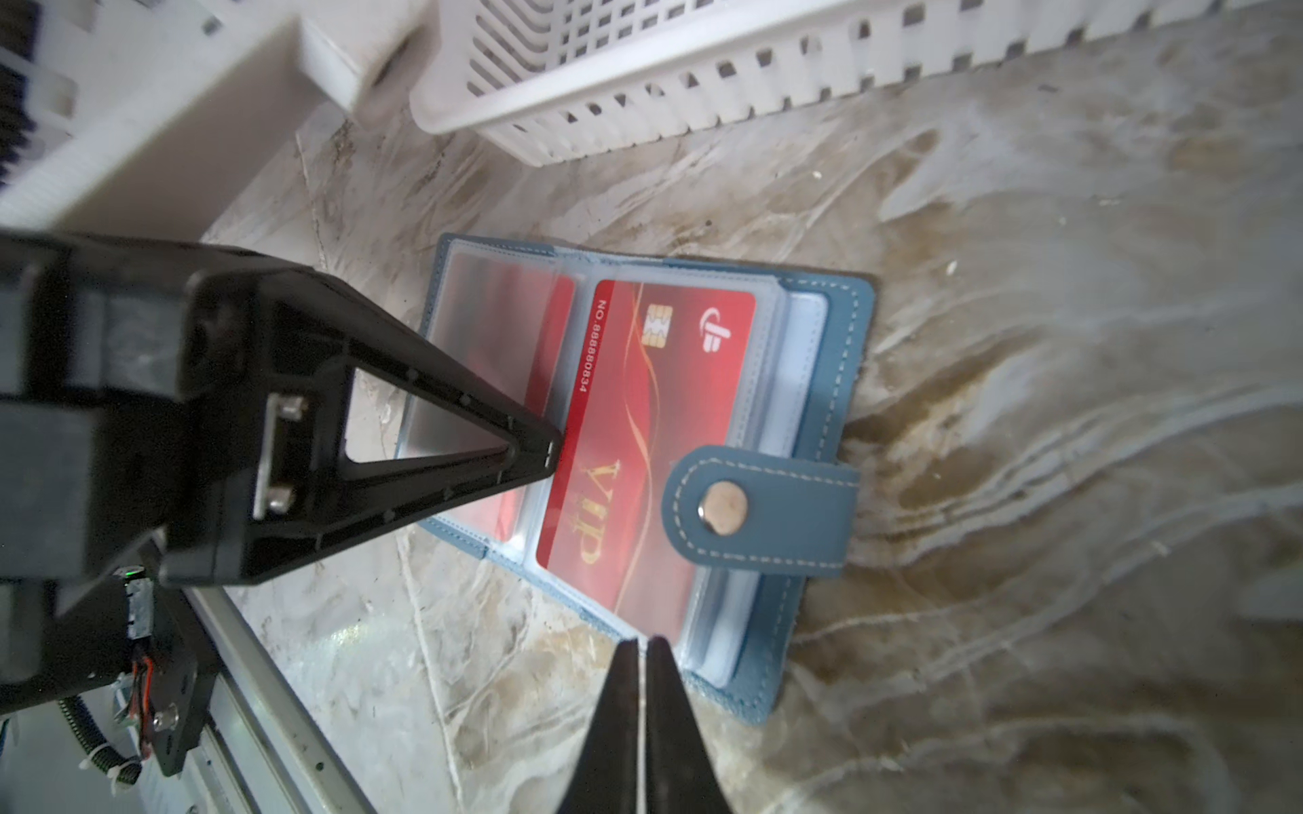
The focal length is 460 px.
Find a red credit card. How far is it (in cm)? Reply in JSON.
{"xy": [658, 377], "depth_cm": 12.6}
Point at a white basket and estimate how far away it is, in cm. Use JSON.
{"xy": [567, 77], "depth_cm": 11.0}
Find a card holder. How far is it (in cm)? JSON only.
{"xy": [784, 547], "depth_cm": 9.0}
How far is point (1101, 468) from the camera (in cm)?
8.8
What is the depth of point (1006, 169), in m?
0.100
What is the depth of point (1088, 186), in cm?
9.3
